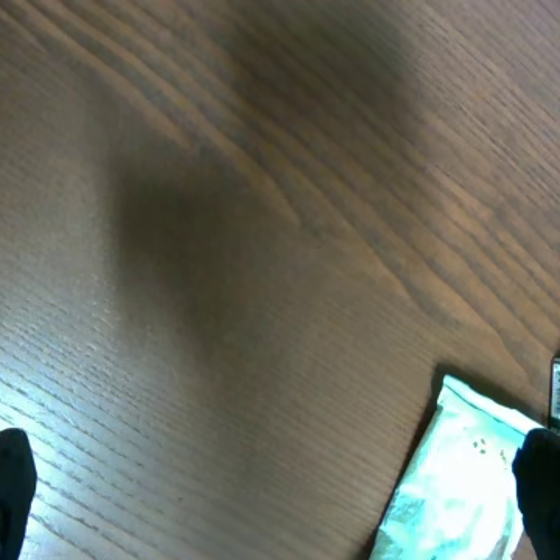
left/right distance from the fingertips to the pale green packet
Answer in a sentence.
It comes to 3.5 inches right.
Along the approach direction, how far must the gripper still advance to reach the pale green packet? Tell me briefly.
Around 3.7 inches forward.
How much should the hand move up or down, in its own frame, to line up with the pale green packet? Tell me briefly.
Roughly 5.3 inches down.
